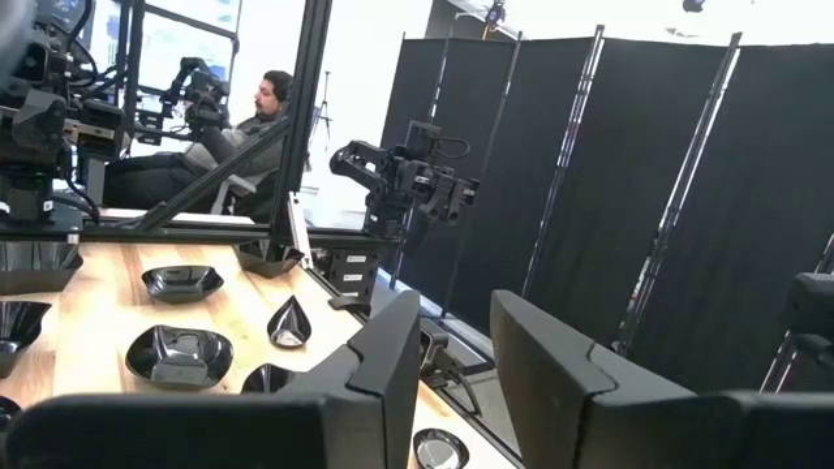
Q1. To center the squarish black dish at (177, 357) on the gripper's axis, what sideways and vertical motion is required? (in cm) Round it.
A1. left 23, then down 18

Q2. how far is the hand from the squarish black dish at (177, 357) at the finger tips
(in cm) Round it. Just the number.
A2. 37

